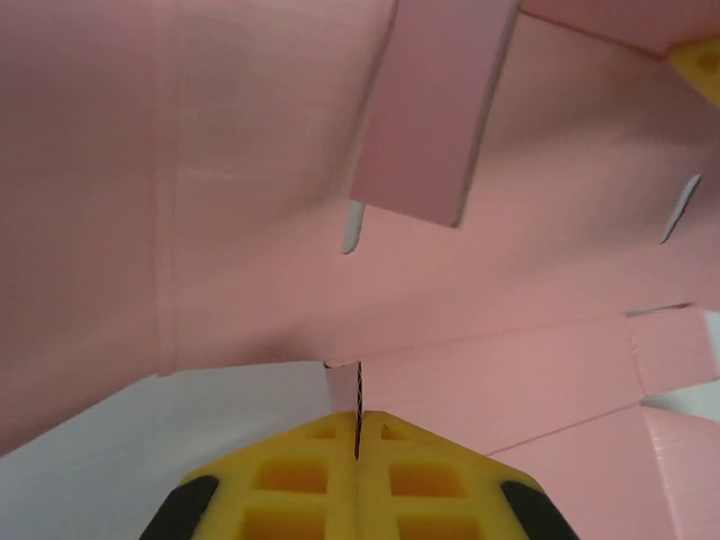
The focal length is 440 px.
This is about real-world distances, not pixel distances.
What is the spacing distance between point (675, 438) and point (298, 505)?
21.9 cm

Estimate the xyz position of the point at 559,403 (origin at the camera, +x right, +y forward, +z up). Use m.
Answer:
(0.092, 0.199, -0.060)

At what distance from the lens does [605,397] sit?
205 millimetres

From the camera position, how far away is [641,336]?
0.726ft

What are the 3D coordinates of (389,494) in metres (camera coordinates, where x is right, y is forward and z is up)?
(0.005, 0.061, -0.031)

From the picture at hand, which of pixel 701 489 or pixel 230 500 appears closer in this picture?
pixel 230 500

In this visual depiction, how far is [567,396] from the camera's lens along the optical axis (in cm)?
20.1

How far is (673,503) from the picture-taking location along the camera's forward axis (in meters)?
0.192

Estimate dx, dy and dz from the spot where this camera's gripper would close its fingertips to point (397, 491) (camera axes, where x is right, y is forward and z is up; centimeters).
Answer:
(0.5, -2.2, -0.1)

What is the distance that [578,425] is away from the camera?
0.197 meters

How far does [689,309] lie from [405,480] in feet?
0.770

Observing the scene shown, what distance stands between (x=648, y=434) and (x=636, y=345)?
0.138ft

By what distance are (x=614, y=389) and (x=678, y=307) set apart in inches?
2.71

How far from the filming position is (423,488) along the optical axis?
0.072 meters

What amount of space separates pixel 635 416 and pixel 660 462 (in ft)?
0.070

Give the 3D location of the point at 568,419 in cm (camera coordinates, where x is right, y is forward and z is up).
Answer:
(9.6, 19.8, -6.7)

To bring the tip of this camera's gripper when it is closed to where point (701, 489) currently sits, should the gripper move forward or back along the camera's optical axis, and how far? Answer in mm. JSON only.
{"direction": "forward", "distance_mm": 104}

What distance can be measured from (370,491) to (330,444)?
1.5cm

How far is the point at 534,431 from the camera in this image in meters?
0.192

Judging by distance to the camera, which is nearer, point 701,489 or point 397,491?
point 397,491

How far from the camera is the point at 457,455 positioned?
0.071 m

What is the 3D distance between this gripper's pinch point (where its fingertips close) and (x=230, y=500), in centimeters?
3.9

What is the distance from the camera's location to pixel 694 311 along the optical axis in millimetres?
233
